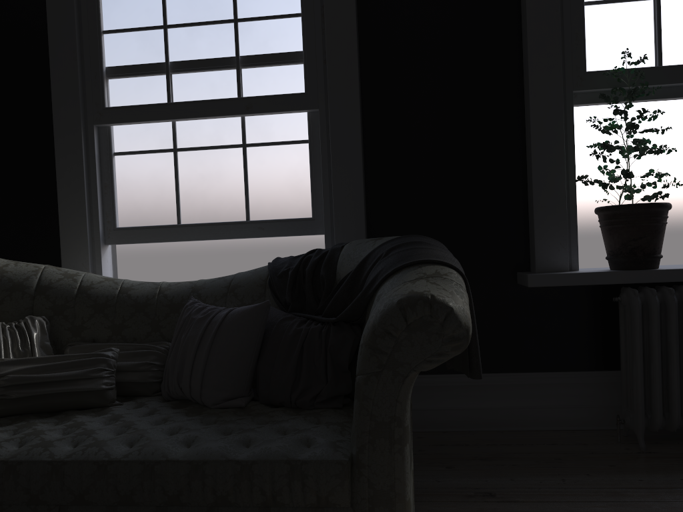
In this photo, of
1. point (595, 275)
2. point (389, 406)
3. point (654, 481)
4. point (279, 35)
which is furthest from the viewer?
point (279, 35)

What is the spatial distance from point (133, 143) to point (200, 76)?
584 millimetres

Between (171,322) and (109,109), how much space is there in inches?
57.5

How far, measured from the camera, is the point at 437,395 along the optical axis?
347cm

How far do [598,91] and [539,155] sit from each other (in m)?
0.49

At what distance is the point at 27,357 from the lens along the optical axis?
2.57 metres

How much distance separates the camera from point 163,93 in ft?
11.5

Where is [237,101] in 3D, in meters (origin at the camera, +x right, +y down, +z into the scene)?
(-0.60, -0.97, 3.44)

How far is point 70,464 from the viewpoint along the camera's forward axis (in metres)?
1.99

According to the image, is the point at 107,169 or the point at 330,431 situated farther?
the point at 107,169

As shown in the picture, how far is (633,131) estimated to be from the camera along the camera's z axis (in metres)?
3.03

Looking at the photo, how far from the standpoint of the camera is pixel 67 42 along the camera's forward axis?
3.51 metres

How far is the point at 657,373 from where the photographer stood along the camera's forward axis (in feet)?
9.78

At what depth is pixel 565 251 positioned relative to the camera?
128 inches

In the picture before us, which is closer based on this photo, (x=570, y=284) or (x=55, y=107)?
(x=570, y=284)

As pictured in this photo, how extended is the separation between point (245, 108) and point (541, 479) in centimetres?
251

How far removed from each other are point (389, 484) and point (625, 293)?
1.89 metres

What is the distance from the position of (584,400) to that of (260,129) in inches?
96.6

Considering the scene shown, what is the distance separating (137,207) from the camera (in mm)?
3615

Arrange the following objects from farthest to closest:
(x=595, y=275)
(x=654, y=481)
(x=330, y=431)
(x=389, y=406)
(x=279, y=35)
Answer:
(x=279, y=35) > (x=595, y=275) > (x=654, y=481) > (x=330, y=431) > (x=389, y=406)

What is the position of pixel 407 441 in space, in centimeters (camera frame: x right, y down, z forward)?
(21, 55, 186)

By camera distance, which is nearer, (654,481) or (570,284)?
(654,481)

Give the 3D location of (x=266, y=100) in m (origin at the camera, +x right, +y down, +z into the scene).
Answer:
(-0.43, -0.97, 3.43)
